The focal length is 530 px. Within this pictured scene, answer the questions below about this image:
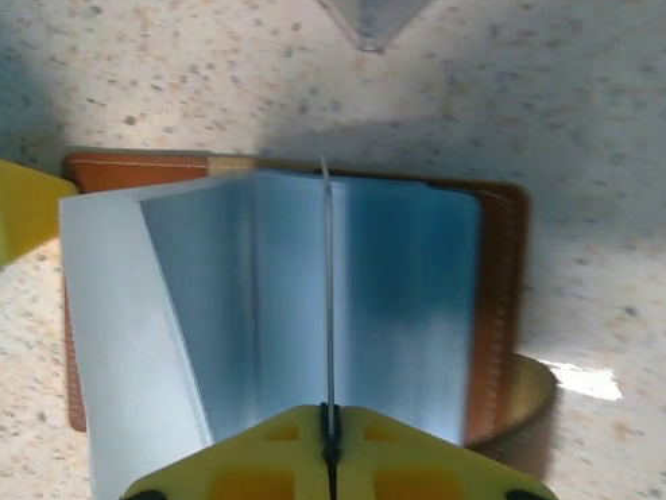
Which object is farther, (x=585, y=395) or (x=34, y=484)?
(x=34, y=484)

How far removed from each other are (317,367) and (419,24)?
10.0 cm

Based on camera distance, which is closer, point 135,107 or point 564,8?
point 564,8

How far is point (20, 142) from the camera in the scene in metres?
0.19

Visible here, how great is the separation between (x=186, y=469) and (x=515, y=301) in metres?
0.11

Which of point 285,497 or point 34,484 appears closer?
point 285,497

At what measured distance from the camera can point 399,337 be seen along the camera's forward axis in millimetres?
154

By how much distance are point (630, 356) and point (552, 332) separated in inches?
0.80

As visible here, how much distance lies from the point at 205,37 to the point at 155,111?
0.03m

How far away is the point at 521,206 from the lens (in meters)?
0.14

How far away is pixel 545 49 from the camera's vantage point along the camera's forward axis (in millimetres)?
130

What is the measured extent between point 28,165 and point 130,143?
0.05m

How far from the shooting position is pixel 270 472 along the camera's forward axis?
7.0cm

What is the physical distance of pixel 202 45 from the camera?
0.524 ft

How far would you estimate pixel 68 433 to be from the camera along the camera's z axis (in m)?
0.22

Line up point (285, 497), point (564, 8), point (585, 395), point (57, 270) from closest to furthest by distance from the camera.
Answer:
point (285, 497), point (564, 8), point (585, 395), point (57, 270)

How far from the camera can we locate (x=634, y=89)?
0.414 ft

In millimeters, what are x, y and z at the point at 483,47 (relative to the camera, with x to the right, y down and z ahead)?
(39, -52, 135)

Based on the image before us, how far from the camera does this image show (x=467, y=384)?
155mm

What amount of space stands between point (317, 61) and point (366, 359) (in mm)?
87

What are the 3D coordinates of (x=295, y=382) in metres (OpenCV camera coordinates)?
(-0.011, 0.040, 0.161)

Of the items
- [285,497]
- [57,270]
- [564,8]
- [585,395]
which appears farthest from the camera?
[57,270]

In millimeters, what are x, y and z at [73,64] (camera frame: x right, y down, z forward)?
(-89, -64, 177)
